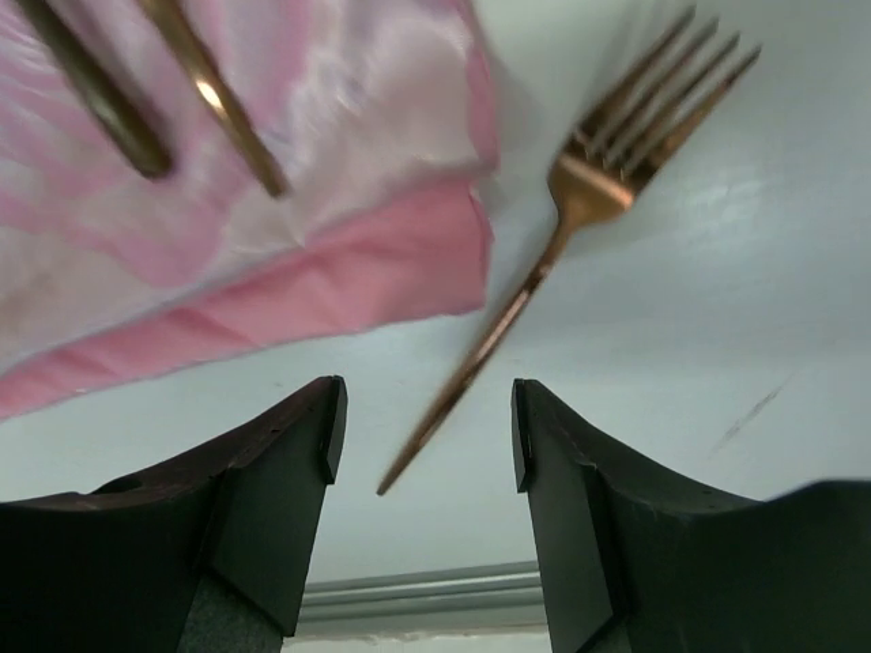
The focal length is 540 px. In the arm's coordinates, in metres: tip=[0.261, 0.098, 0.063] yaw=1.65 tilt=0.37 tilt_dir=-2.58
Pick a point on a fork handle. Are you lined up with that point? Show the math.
Fork handle: pixel (479, 354)
Spot straight below the gripper: (456, 308)
Gap right in the image ≈ 0.009 m
Gap up in the image ≈ -0.017 m
Image right, in the arm's axes = (cos(yaw), sin(yaw)) = (cos(1.65), sin(1.65)) = (-0.079, 0.997)
Image up, in the arm's axes = (-sin(yaw), cos(yaw)) = (-0.997, -0.079)
Move = gap right × image right + gap up × image up = 0.009 × (-0.079, 0.997) + (-0.017) × (-0.997, -0.079) = (0.016, 0.010) m
Goal = tip + move = (0.261, 0.098) + (0.016, 0.010) = (0.277, 0.108) m
Distance to move = √(0.016² + 0.010²) = 0.019 m
Lined up (within 0.02 m)? 0.019 < 0.02, so yes
